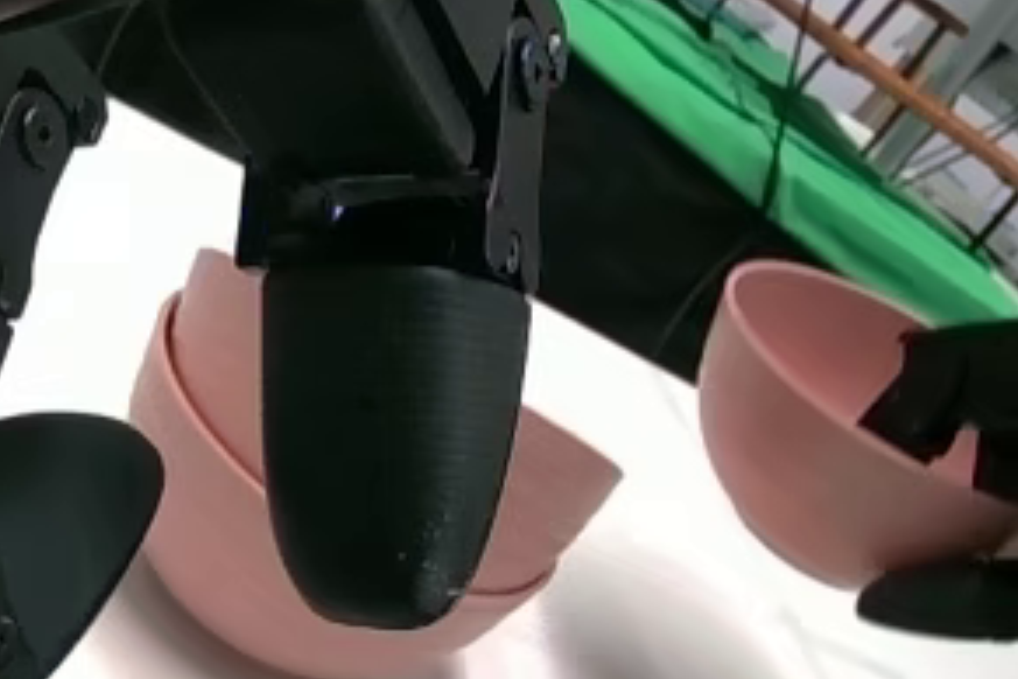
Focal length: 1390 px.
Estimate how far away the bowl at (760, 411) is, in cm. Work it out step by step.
Physical size ≈ 9.4 cm
Edge pixels: (710, 333), (1001, 552)
Size in the image = sqrt((1001 - 710)^2 + (552 - 333)^2) = 364 px
Depth = focal length * physical size / size in the image = 1390 * 9.4 / 364 = 35.9 cm
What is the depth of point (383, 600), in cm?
14.3
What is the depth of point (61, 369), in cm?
40.1
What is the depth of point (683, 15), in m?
1.39
